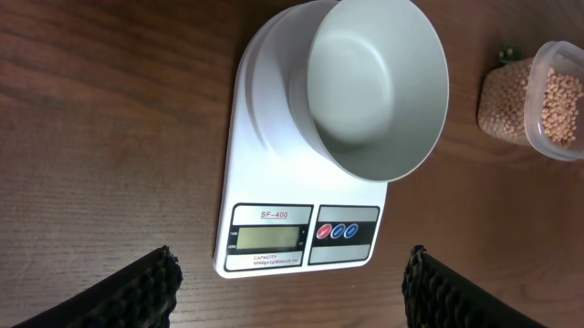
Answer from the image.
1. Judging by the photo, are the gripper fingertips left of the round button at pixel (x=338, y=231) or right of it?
left
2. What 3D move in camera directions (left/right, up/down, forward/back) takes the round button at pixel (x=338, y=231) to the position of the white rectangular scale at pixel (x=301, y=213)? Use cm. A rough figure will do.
3 cm to the left, 2 cm up, 2 cm back
